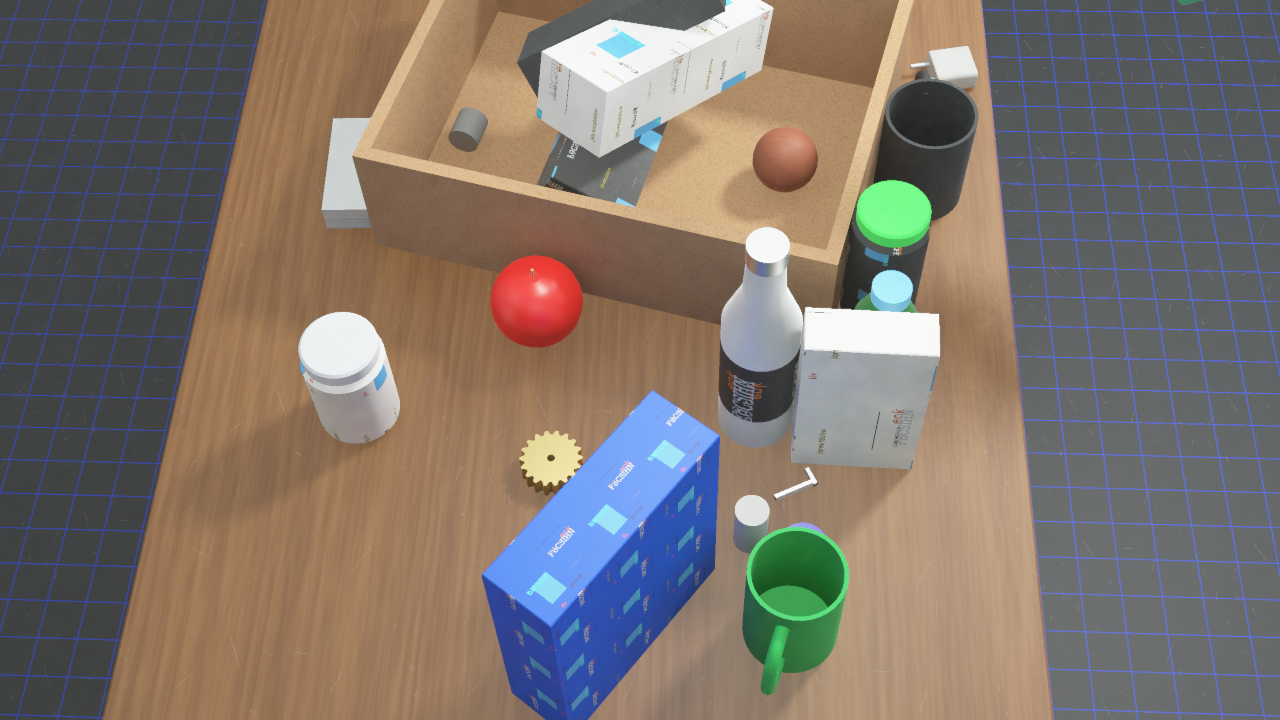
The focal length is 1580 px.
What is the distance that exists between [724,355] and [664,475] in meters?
0.186

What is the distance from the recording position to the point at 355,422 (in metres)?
1.237

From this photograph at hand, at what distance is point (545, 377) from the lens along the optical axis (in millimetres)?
1301

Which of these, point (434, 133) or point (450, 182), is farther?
point (434, 133)

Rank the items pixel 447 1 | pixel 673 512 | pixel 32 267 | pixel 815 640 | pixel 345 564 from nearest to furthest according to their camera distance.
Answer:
pixel 673 512 → pixel 815 640 → pixel 345 564 → pixel 447 1 → pixel 32 267

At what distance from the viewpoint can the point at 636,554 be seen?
1.023m

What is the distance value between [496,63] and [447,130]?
0.090 meters

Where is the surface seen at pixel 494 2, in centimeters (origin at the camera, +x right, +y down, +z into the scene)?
(-13.8, -33.9, 150.0)

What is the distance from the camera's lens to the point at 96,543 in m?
2.070

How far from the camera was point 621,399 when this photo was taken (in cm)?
128.8

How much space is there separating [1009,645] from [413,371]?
52.1cm

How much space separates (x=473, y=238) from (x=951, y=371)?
41.1 centimetres

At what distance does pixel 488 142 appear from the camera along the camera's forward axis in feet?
4.698

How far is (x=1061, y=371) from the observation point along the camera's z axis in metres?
2.176

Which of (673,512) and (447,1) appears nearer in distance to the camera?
(673,512)

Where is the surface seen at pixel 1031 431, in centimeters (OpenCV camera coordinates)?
(52.6, 9.6, 212.7)

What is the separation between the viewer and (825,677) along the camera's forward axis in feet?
3.799
